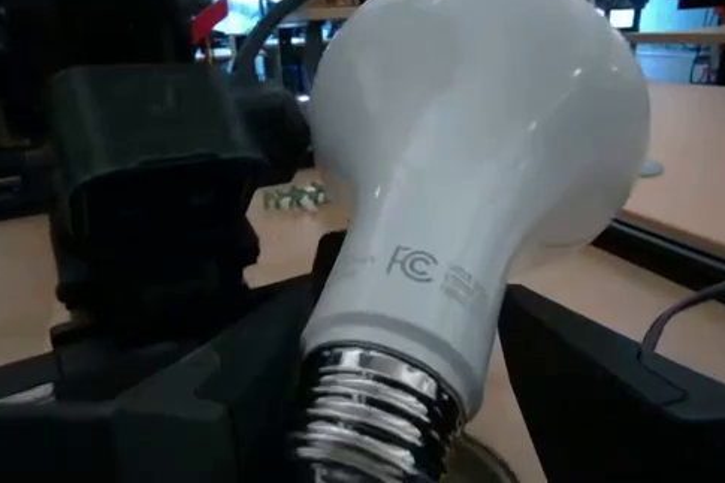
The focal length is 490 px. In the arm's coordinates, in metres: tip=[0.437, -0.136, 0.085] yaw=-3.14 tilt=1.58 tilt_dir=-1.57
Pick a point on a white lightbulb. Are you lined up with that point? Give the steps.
White lightbulb: at (476, 139)
Spot straight below the gripper: (406, 297)
Gap right in the picture ≈ 0.016 m
Gap up in the picture ≈ 0.003 m
Picture right, in the arm's axes = (cos(yaw), sin(yaw)) = (cos(-3.14), sin(-3.14)) = (-1.000, -0.002)
Picture up, in the arm's axes = (-sin(yaw), cos(yaw)) = (0.002, -1.000)
Move = gap right × picture right + gap up × picture up = 0.016 × (-1.000, -0.002) + 0.003 × (0.002, -1.000) = (-0.016, -0.003) m
Target = tip + move = (0.437, -0.136) + (-0.016, -0.003) = (0.421, -0.139) m
Distance to move = √((-0.016)² + (-0.003)²) = 0.016 m
Lined up (within 0.02 m)? 0.016 < 0.02, so yes
